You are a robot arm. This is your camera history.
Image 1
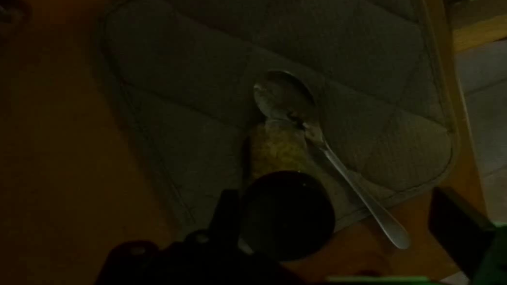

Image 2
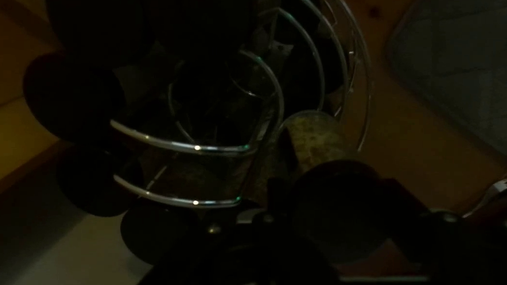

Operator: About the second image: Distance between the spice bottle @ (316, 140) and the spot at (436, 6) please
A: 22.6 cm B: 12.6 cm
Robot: A
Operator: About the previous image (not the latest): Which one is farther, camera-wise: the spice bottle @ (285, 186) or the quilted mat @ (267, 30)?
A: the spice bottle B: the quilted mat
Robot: B
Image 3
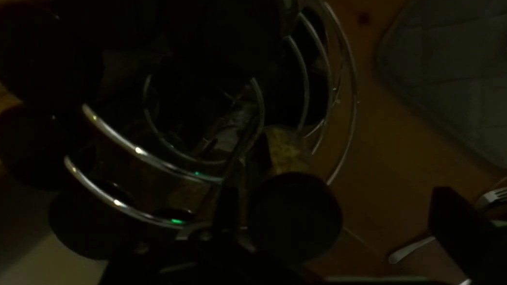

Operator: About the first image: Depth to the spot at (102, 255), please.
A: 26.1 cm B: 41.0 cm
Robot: A
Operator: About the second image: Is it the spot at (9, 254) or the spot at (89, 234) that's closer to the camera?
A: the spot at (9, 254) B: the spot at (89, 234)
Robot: A
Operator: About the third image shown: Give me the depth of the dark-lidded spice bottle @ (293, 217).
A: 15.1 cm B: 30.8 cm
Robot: A
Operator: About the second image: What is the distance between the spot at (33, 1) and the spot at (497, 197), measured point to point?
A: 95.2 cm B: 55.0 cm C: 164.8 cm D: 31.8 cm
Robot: B
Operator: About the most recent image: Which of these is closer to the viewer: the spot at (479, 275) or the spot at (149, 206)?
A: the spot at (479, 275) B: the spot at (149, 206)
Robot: A
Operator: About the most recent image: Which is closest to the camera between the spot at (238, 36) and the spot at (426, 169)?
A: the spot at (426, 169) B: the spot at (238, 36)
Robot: B
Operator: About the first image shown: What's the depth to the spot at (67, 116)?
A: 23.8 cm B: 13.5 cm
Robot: A
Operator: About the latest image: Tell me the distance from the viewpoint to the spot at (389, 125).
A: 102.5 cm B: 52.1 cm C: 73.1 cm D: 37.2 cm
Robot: D
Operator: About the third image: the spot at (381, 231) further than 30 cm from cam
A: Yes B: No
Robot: A
